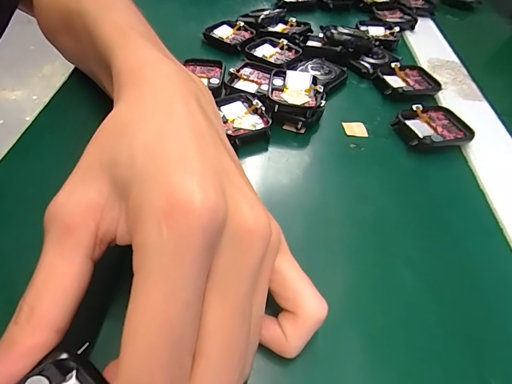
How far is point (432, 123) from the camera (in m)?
0.229
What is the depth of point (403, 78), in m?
0.269
